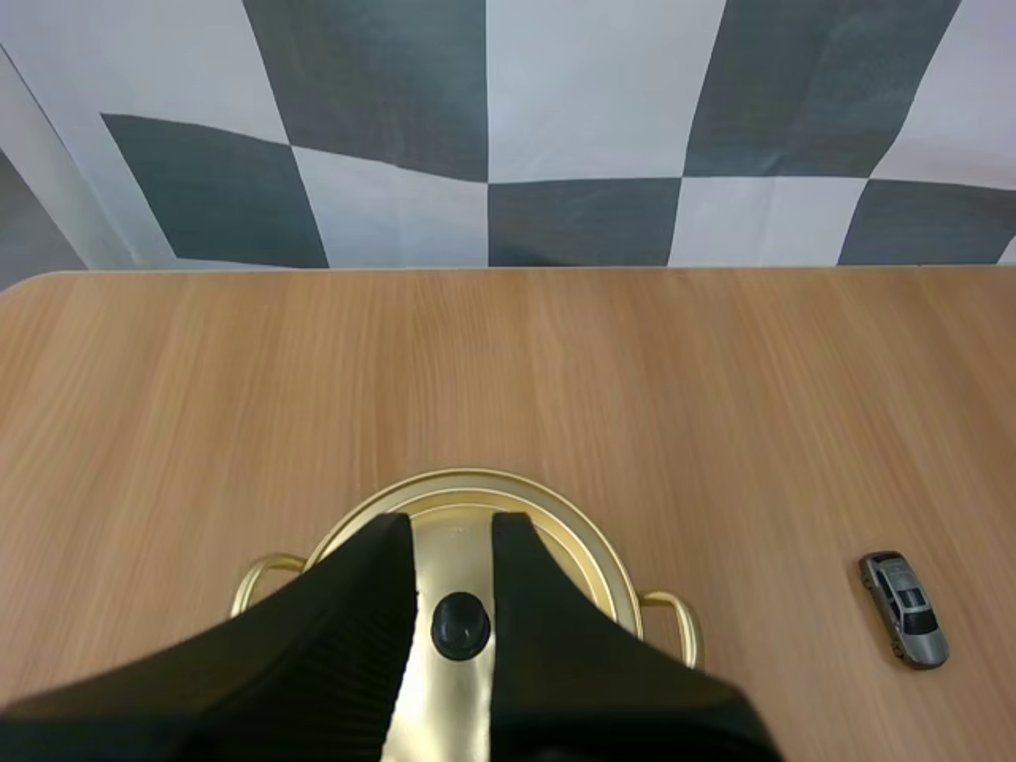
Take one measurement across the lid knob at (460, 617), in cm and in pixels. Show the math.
True size ≈ 3.1 cm
Edges: (460, 592), (460, 661)
Size in the image = 661 - 592 = 69 px
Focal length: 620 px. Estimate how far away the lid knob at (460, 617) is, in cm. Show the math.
Depth = focal length * true size / size in the image = 620 * 3.1 / 69 = 27.9 cm
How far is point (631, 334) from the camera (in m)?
0.496
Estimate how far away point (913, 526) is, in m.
0.413
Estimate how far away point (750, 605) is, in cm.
37.7
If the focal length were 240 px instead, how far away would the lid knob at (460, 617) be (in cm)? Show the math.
Depth = focal length * true size / size in the image = 240 * 3.1 / 69 = 10.8 cm
